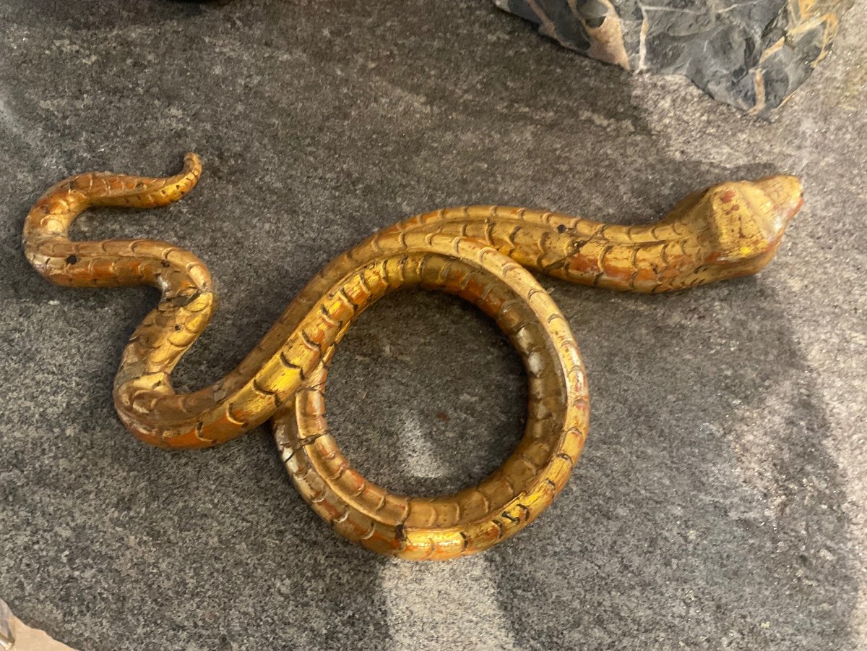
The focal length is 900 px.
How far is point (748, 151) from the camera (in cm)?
65.3
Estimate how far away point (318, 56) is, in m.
0.674
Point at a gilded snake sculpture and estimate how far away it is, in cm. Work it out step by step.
Location: (351, 289)
Edge pixels: (122, 356), (772, 252)
Apparent size = √((772 − 122)² + (356 − 252)²) = 658 px
Real size ≈ 42.0 cm
Distance = focal length × real size / apparent size = 900 × 42.0 / 658 = 57.4 cm
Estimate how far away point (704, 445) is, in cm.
59.6
